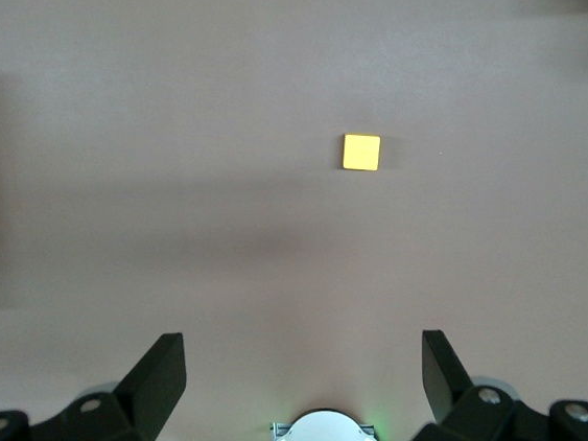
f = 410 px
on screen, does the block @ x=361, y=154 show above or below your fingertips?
above
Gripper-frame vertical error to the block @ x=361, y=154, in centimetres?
6.5 up
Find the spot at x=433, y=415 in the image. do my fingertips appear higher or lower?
higher
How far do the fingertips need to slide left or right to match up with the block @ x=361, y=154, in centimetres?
6.1 to the right
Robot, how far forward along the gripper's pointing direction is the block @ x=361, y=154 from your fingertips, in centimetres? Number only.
43.7
